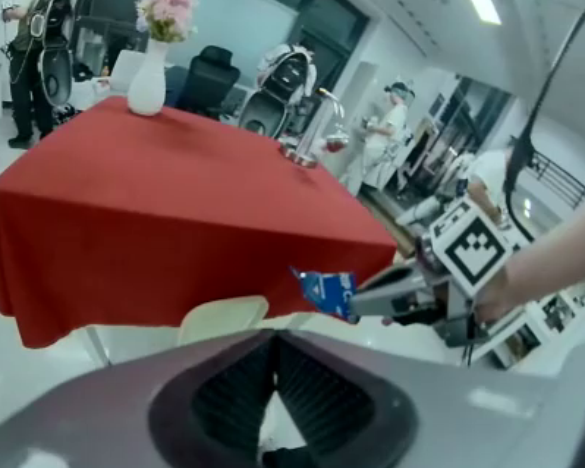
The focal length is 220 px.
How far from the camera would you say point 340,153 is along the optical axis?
10.046 feet

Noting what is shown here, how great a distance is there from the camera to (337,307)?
291 millimetres

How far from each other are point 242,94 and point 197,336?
9.669 ft

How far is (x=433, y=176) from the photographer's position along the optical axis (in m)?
4.809

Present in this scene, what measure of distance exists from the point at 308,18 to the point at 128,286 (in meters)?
3.599

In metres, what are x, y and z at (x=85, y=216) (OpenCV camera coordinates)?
(-0.252, -0.018, 0.204)

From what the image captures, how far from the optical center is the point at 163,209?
0.858ft

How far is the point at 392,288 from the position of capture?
0.257m

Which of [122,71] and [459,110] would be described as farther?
[459,110]

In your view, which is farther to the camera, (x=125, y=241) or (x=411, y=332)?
(x=411, y=332)

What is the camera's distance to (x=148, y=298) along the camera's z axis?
0.330m

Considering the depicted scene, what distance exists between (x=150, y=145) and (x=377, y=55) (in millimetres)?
3736

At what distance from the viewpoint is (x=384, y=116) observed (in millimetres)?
2833

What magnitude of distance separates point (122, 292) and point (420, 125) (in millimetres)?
4757

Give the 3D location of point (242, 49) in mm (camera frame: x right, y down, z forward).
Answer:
(-586, -2338, 2217)

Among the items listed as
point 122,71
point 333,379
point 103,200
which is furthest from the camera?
point 122,71

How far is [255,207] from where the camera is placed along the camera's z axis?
14.72 inches

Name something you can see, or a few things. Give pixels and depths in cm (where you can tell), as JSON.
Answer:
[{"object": "person", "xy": [35, 37]}, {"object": "white vase", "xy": [147, 78], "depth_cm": 42.3}]
